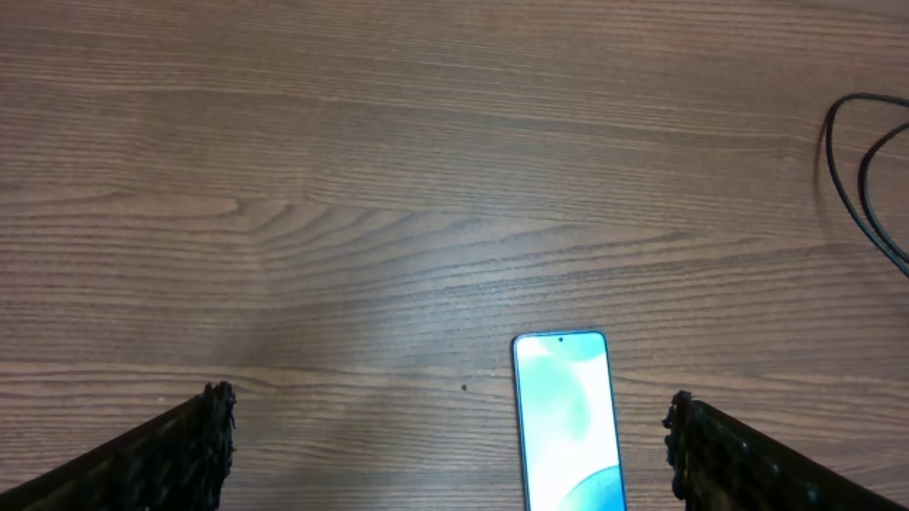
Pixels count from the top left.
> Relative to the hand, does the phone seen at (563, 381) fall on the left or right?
From what I can see, right.
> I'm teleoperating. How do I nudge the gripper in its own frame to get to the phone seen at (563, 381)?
Move 3.2 inches to the right, 6.6 inches down and 8.0 inches forward.
